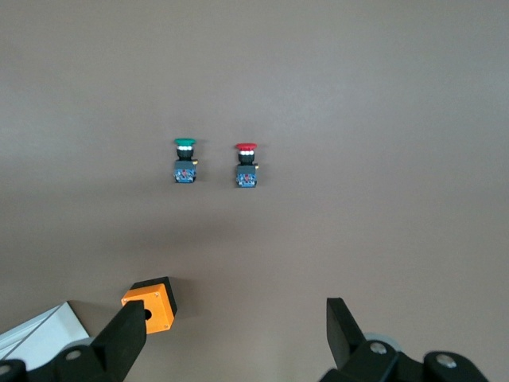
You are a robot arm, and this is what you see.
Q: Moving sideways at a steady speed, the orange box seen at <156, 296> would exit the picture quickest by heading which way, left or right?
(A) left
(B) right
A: A
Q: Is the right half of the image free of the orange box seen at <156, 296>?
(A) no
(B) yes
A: B
